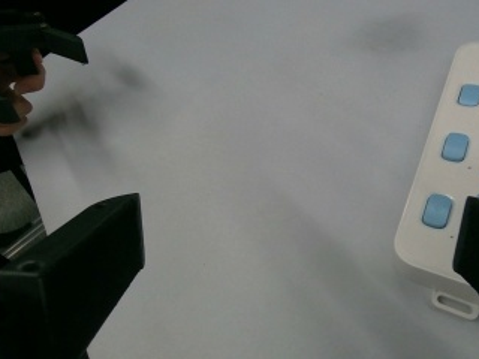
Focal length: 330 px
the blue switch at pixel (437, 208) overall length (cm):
2
